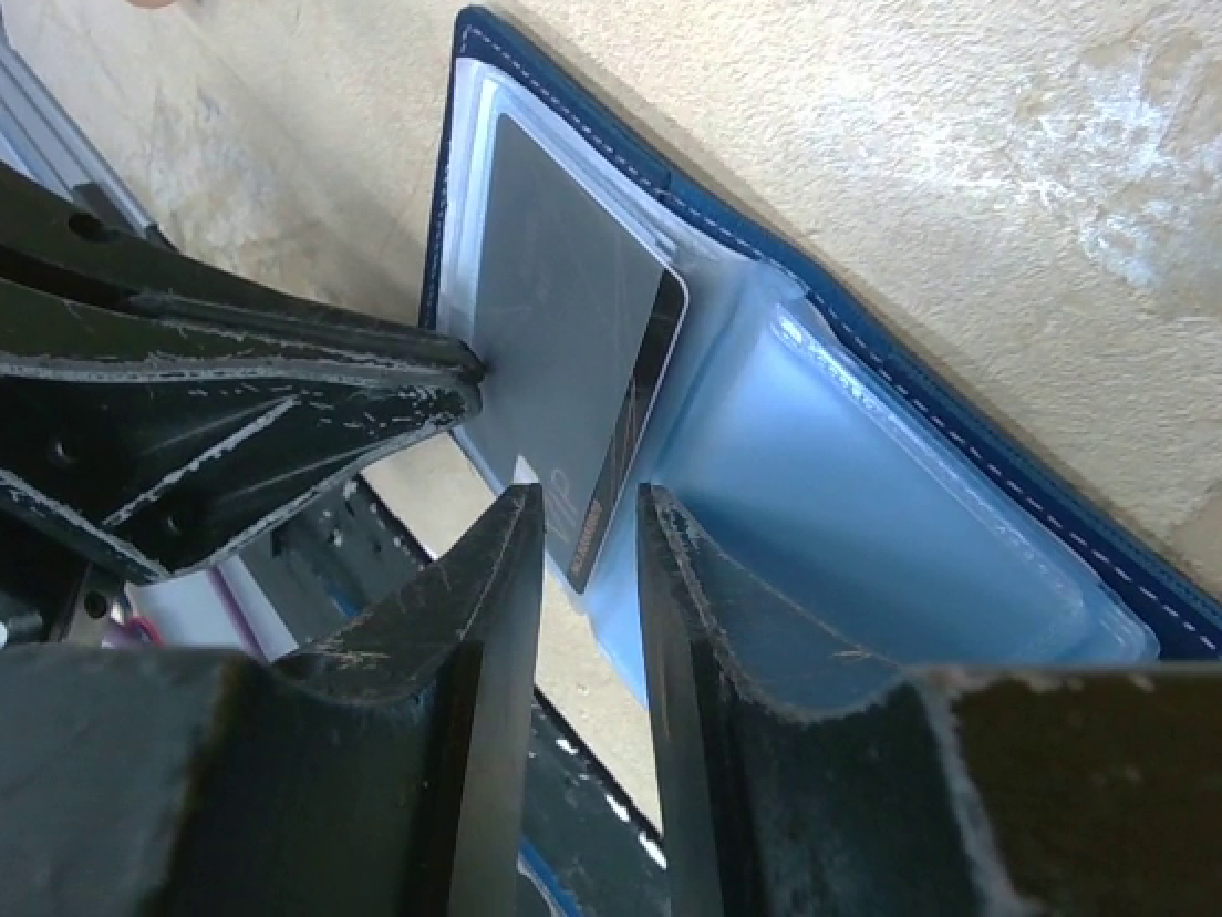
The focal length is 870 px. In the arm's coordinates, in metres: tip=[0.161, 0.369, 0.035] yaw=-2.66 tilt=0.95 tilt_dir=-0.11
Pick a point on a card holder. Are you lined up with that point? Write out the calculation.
Card holder: at (868, 497)
Going straight down, the gripper lands at: (633, 482)
Gap right in the image: about 0.046 m
Gap up in the image: about 0.017 m
Image right, in the arm's axes = (cos(yaw), sin(yaw)) = (cos(-2.66), sin(-2.66)) = (-0.886, -0.463)
Image up, in the arm's axes = (-sin(yaw), cos(yaw)) = (0.463, -0.886)
Move = gap right * image right + gap up * image up = 0.046 * (-0.886, -0.463) + 0.017 * (0.463, -0.886) = (-0.033, -0.036) m
Target = tip + move = (0.161, 0.369) + (-0.033, -0.036) = (0.128, 0.333) m
Distance to move = sqrt((-0.033)^2 + (-0.036)^2) = 0.049 m
Lined up (within 0.02 m)? 0.049 >= 0.02, so no
